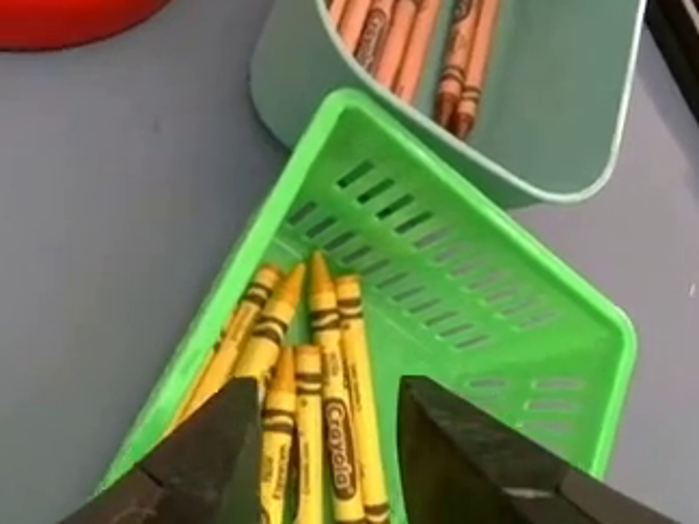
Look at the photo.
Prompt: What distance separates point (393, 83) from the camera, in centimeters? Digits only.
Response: 24.2

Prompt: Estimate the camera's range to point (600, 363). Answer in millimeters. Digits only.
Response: 203

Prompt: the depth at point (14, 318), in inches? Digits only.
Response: 6.5

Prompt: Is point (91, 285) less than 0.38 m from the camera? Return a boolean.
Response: true

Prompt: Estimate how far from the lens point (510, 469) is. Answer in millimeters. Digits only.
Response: 74

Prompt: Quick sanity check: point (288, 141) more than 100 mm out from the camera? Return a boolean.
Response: true

